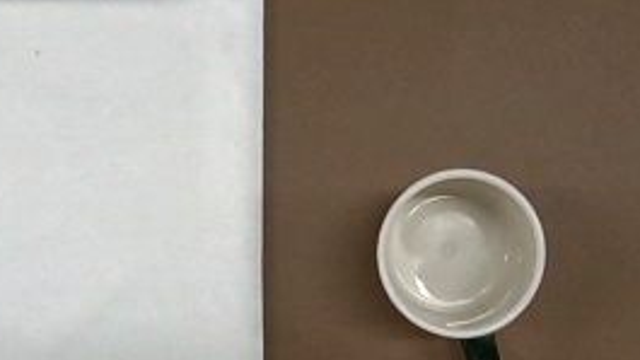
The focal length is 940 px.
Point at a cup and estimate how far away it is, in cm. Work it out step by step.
Location: (460, 242)
Endpoints: (427, 328), (495, 177)
Apparent size = √((495 − 427)² + (328 − 177)²) = 166 px
True size ≈ 10.3 cm
Distance from the camera = focal length × true size / apparent size = 940 × 10.3 / 166 = 58.3 cm
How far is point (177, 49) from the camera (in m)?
0.603
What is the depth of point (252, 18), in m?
0.600
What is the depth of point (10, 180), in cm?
61.2
